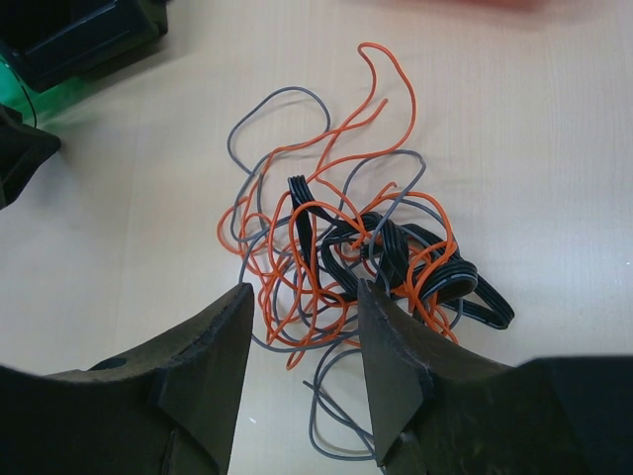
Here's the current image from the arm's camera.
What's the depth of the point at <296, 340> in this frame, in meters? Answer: The estimated depth of the point at <296, 340> from the camera is 0.218 m.
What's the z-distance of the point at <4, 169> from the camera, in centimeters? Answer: Seen from the camera, the point at <4, 169> lies at a depth of 27.4 cm.
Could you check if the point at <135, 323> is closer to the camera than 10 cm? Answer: No
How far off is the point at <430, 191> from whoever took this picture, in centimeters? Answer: The depth of the point at <430, 191> is 20.9 cm.
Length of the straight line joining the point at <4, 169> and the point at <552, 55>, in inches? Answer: Measured point to point, the point at <4, 169> and the point at <552, 55> are 13.9 in apart.
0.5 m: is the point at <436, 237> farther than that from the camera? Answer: No
